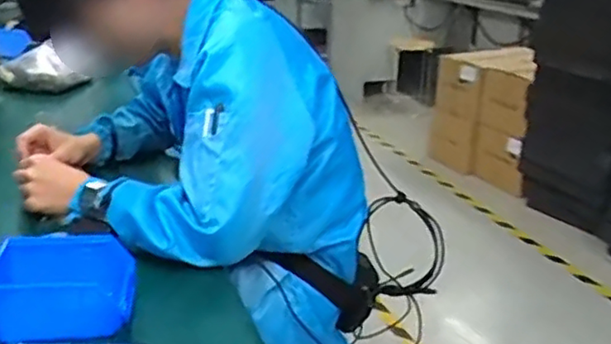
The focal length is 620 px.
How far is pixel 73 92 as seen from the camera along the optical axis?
65.58 inches

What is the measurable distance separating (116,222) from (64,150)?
302 mm

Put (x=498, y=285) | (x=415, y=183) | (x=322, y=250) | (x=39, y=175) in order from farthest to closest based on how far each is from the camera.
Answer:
1. (x=415, y=183)
2. (x=498, y=285)
3. (x=322, y=250)
4. (x=39, y=175)

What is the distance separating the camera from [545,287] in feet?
6.702

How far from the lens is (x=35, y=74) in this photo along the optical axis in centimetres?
156.4

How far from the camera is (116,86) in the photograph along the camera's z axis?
175.3cm

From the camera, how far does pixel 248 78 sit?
2.635ft

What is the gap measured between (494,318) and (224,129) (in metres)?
1.414

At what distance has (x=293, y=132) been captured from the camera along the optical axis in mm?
864

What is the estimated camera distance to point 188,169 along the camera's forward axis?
0.794 metres

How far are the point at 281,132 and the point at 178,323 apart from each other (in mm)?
284

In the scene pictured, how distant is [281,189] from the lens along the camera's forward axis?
84.7 cm

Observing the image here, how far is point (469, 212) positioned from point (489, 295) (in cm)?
73.2

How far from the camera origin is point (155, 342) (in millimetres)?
753

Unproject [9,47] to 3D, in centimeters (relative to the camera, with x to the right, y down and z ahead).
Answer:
(-94.5, -39.7, 199.2)

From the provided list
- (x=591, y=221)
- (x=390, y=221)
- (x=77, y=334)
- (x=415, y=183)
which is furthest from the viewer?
(x=415, y=183)

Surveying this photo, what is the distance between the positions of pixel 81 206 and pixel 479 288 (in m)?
1.497

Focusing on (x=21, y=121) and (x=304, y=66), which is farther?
(x=21, y=121)

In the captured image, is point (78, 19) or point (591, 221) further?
point (591, 221)

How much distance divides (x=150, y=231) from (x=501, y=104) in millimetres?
2323

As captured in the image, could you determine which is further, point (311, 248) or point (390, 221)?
point (390, 221)

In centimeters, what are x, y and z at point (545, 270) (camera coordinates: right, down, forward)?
(82.8, 34.1, 212.9)

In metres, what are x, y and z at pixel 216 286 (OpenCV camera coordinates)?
(-0.112, 0.143, 0.771)
